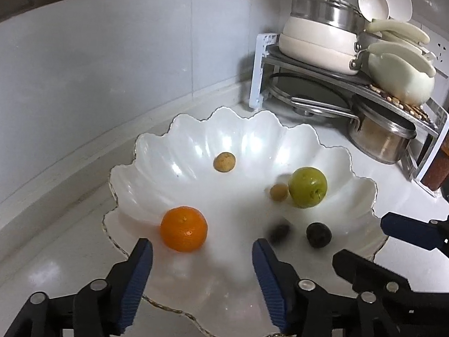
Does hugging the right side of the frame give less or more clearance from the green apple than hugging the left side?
Less
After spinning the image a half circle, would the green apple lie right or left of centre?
Left
